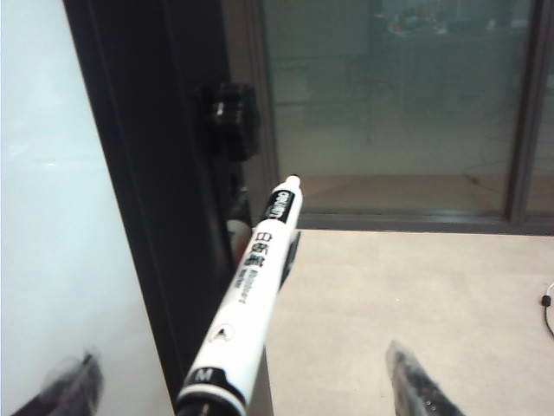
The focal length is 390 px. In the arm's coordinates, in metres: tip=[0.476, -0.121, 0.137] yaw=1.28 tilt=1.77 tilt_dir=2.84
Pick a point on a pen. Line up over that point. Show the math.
Pen: at (251, 308)
Spot straight below the gripper: (246, 368)
Offset right in the picture ~ -0.001 m
Offset up in the picture ~ 0.020 m
Picture right, in the arm's axes = (cos(yaw), sin(yaw)) = (cos(1.28), sin(1.28)) = (0.287, 0.958)
Picture up, in the arm's axes = (-sin(yaw), cos(yaw)) = (-0.958, 0.287)
Move = offset right * picture right + offset up * picture up = -0.001 * (0.287, 0.958) + 0.020 * (-0.958, 0.287) = (-0.019, 0.005) m
Target = tip + move = (0.476, -0.121) + (-0.019, 0.005) = (0.457, -0.116) m
Distance to move = sqrt((-0.019)**2 + 0.005**2) = 0.01965 m
Lined up before the move (within 0.02 m)? 0.01965 < 0.02, so yes
